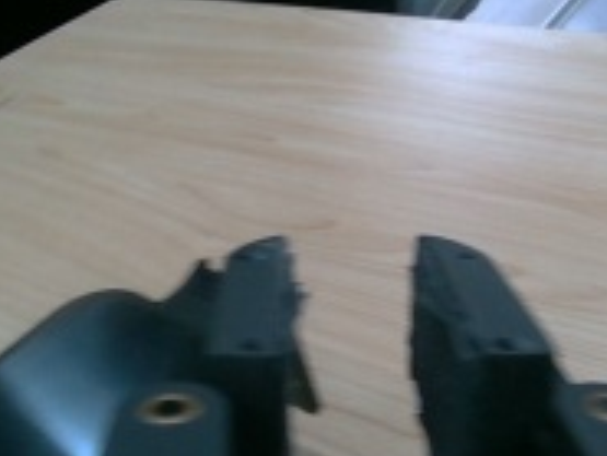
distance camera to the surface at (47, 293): 0.330 m.
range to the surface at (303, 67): 0.489 m.
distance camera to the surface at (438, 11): 1.807 m.
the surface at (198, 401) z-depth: 0.070 m.
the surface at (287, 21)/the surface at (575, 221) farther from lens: The surface at (287, 21).
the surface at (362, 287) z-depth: 0.303 m.
